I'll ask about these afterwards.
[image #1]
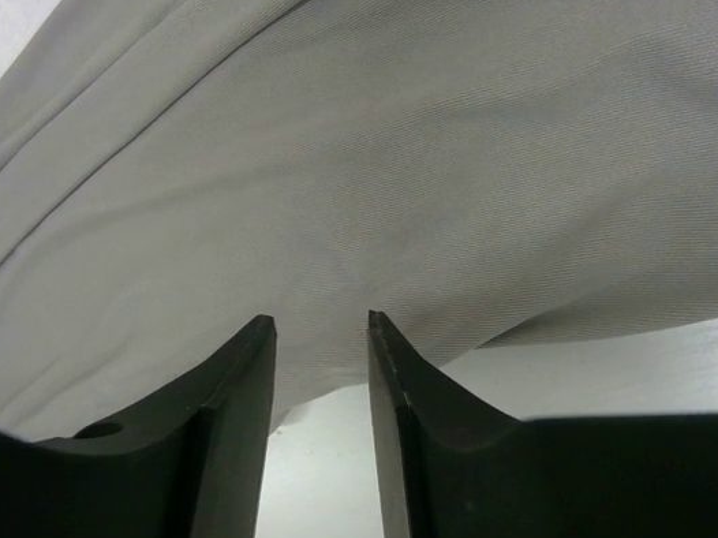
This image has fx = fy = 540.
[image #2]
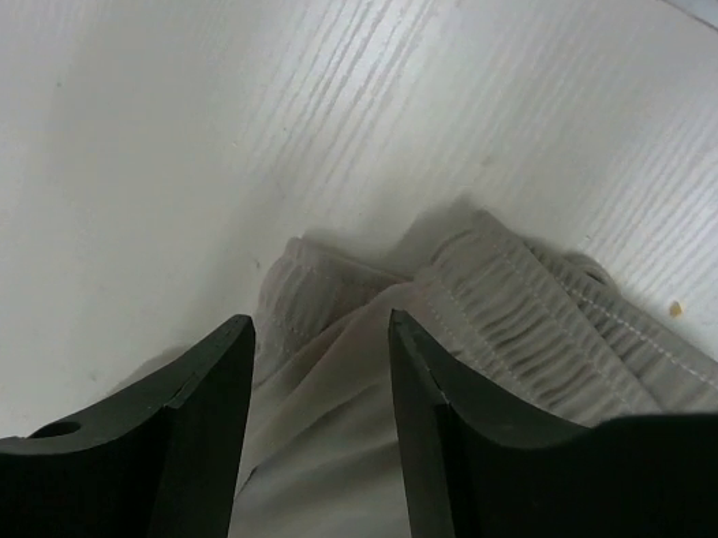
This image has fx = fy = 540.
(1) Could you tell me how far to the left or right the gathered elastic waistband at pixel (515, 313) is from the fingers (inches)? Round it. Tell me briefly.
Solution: Just about 2 inches right.
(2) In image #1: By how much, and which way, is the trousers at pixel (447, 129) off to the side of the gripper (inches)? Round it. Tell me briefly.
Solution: Probably 2 inches right.
